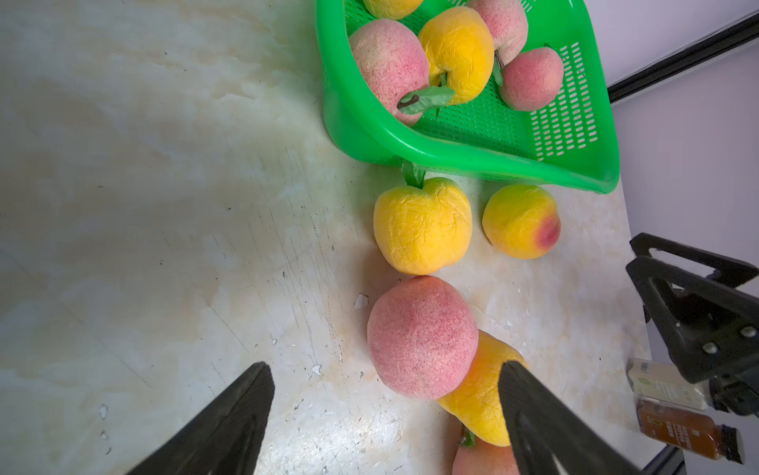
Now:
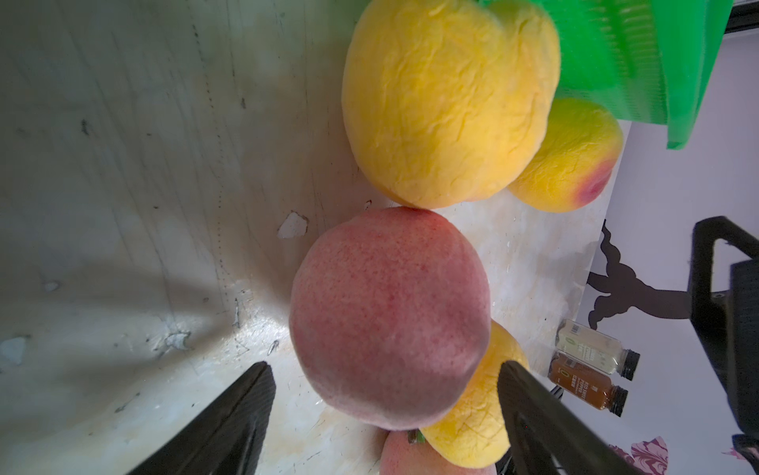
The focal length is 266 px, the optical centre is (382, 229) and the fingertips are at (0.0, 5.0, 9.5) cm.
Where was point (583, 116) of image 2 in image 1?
[521, 195]
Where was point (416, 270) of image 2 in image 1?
[421, 302]
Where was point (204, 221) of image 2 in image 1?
[323, 305]
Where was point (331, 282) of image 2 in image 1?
[384, 316]
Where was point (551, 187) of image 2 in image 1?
[518, 242]
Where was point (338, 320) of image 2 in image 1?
[389, 333]
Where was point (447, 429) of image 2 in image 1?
[474, 409]
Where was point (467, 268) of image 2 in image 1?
[449, 298]
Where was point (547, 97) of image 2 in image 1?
[461, 212]
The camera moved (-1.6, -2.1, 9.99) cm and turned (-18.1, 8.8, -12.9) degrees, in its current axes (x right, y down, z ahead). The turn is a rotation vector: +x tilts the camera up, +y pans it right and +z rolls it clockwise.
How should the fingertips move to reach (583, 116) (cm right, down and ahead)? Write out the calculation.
Match in image 1: (521, 195)
Lens distortion: small
Corrected for the turn = (521, 195) rotated by (18.1, -8.8, 12.9) degrees = (494, 138)
Shift in x = 494 − 583 = -89 px
Pixels from centre = 494 − 382 = 112 px
Depth = (focal length × move right − pixels from centre × move ahead) ÷ shift = (266 × (-1.6) − 112 × 9.99) ÷ (-89) = (-425.6 − 1118.88) ÷ (-89) = -1544.48 ÷ (-89) = 17.4 cm
Right of the camera ≈ 13.2 cm
Down from the camera ≈ -6.9 cm
From the fingertips = (right, down, depth) − fingertips = (13.2, -6.9, 17.4) − (0.0, 5.0, 9.5) = (13.2, -11.9, 7.9) cm
Between the fingers? no
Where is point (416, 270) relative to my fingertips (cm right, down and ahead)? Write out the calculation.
Match in image 1: (421, 302)
Lens distortion: small, but non-square pixels can throw off triangulation
Depth ≈ 8.0 cm
Right of the camera = (x − centre x) × depth ÷ focal length = (416 − 382) × 8.0 ÷ 266 = 1.0 cm
Down from the camera = (y − centre y) × depth ÷ focal length = (270 − 229) × 8.0 ÷ 266 = 1.2 cm
From the fingertips = (right, down, depth) − fingertips = (1.0, 1.2, 8.0) − (0.0, 5.0, 9.5) = (1.0, -3.8, -1.5) cm
Between the fingers? no
